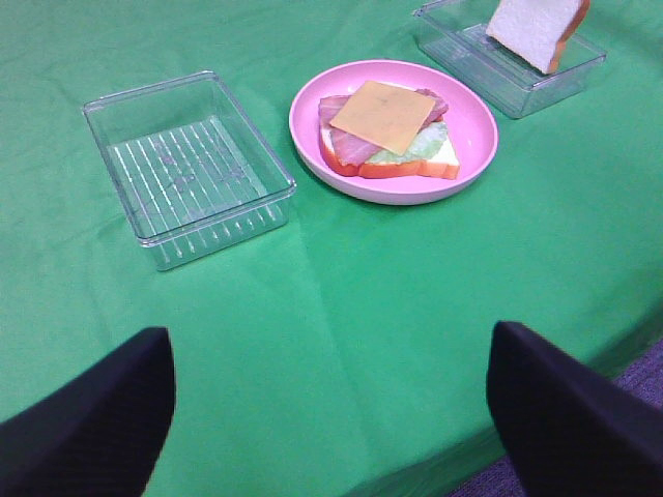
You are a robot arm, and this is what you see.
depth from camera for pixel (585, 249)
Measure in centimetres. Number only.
46.5
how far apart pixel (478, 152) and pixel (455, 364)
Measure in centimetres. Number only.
22.7
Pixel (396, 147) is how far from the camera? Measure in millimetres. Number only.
496
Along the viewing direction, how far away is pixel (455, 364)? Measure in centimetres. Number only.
38.6
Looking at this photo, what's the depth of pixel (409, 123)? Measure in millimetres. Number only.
517
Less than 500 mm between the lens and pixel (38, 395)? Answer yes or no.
yes
